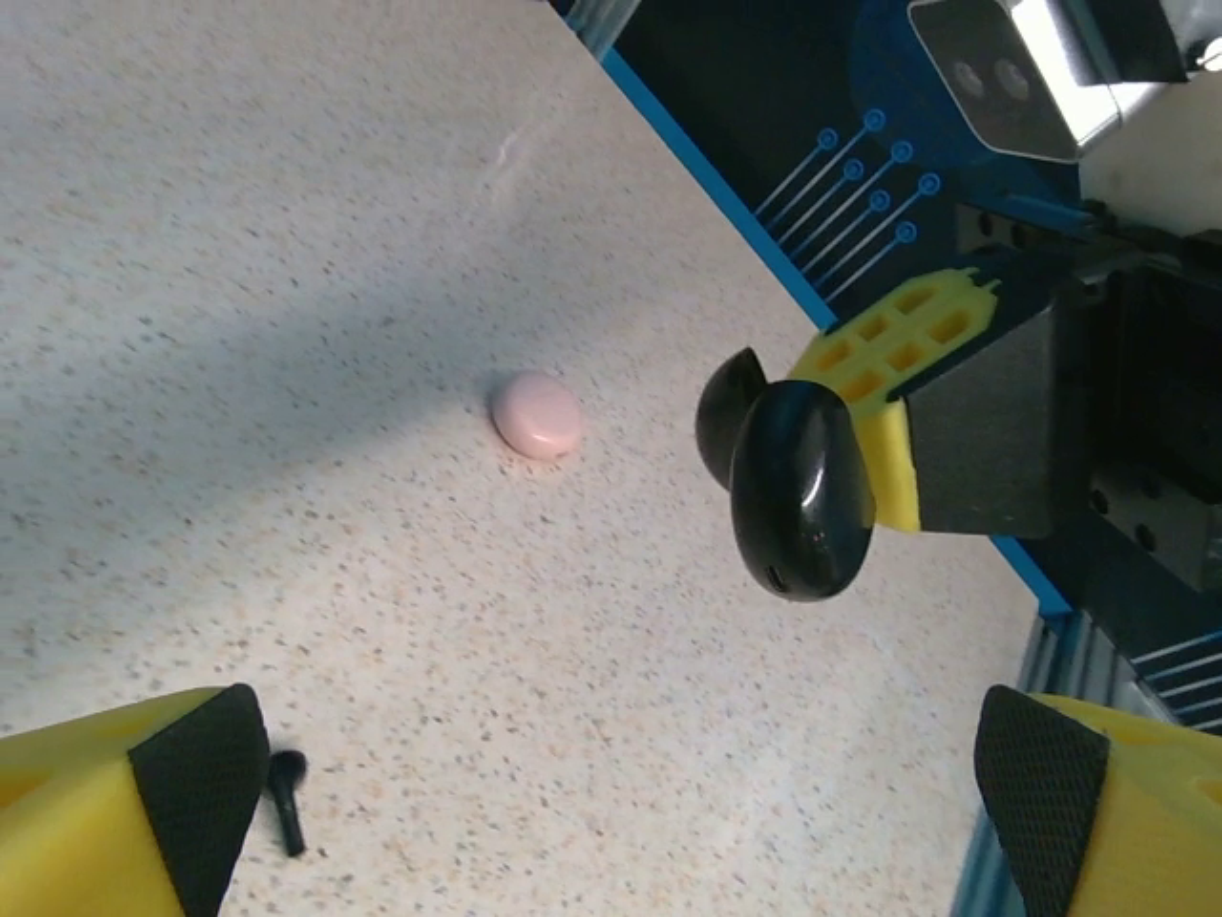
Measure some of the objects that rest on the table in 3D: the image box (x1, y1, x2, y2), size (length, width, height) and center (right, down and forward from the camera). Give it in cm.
- pink round object: [493, 371, 582, 460]; [4.6, 4.1, 2.1]; [-3.9, -1.9, 38.6] cm

